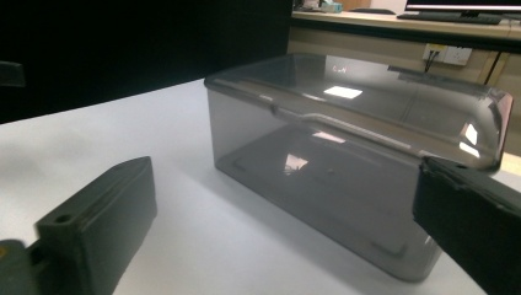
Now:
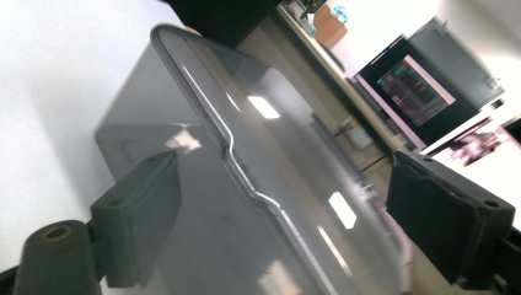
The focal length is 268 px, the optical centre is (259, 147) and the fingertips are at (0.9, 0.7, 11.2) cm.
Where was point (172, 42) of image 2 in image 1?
[220, 77]
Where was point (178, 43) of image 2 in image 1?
[226, 75]
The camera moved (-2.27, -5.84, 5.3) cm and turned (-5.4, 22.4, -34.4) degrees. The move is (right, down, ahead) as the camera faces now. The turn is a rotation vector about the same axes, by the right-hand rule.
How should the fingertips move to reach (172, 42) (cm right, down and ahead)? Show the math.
Match in image 1: (220, 77)
Lens distortion: small
Without the rotation = (220, 77) rotated by (5.4, -22.4, 34.4) degrees = (169, -4)
Disparity in y = -4 - 42 = -46 px
Pixels from centre = -4 - 147 = -151 px
Depth = (focal length * move down - pixels from centre * move ahead) / disparity = (268 * (-5.84) - (-151) * 5.3) / (-46) = (-1565.12 - (-800.3)) / (-46) = -764.82 / (-46) = 16.6 cm
Right of the camera = (x - centre x) * depth / focal length = (172 - 259) * 16.6 / 268 = -5.4 cm
Down from the camera = (y - centre y) * depth / focal length = (42 - 147) * 16.6 / 268 = -6.5 cm
From the fingertips = (right, down, depth) - fingertips = (-5.4, -6.5, 16.6) - (0.9, 0.7, 11.2) = (-6.3, -7.2, 5.4) cm
Between the fingers? no
